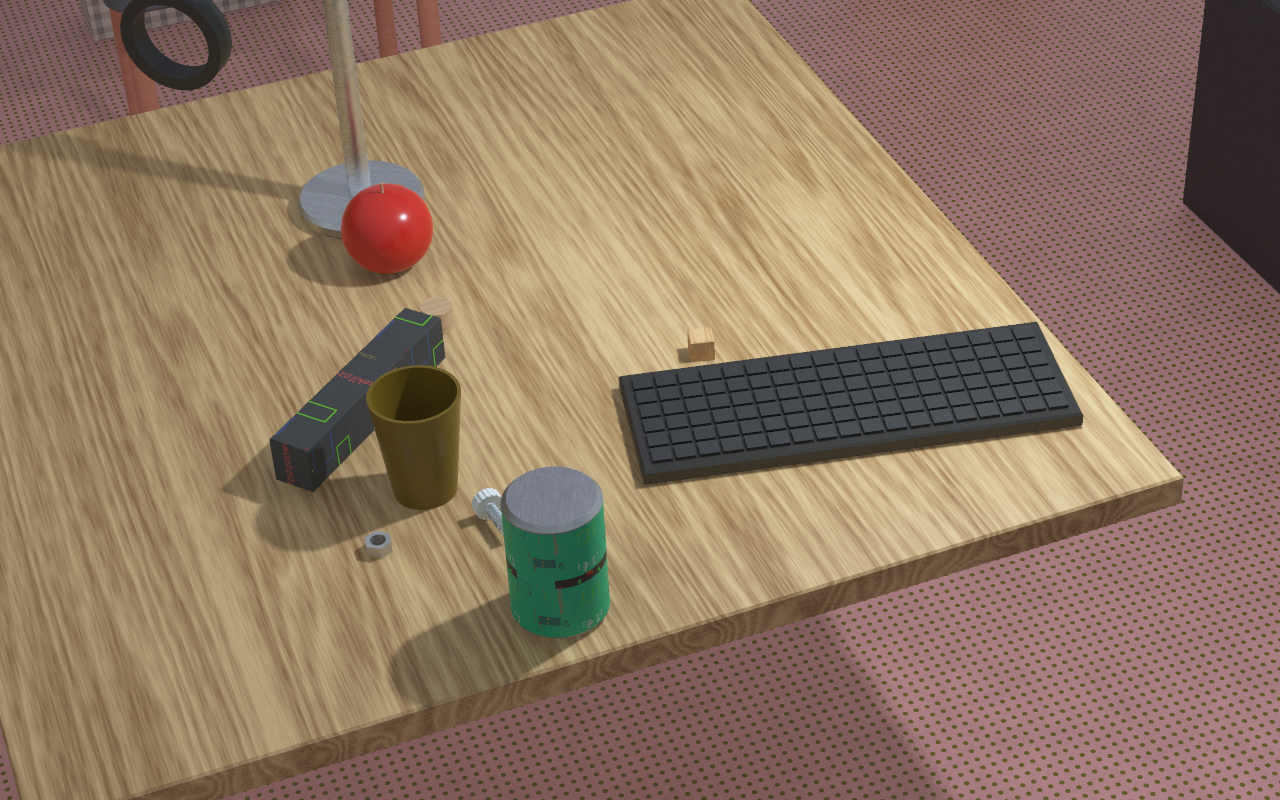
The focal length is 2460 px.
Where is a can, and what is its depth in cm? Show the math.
Pixel: (556, 551)
Edges: (548, 467), (564, 637)
Size in the image = √((564 − 548)² + (637 − 467)²) = 171 px
True size ≈ 12.5 cm
Distance = focal length × true size / size in the image = 2460 × 12.5 / 171 = 179.8 cm
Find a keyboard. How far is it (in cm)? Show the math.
Pixel: (845, 402)
Edges: (630, 430), (1062, 373)
Size in the image = √((1062 − 630)² + (430 − 373)²) = 436 px
True size ≈ 35.8 cm
Distance = focal length × true size / size in the image = 2460 × 35.8 / 436 = 202.0 cm
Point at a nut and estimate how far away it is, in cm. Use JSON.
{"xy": [375, 546], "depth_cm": 188.6}
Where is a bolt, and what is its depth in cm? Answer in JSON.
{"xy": [489, 507], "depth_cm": 190.8}
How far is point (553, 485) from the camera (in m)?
1.78
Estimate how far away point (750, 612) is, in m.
1.83
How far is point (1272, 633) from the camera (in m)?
2.75
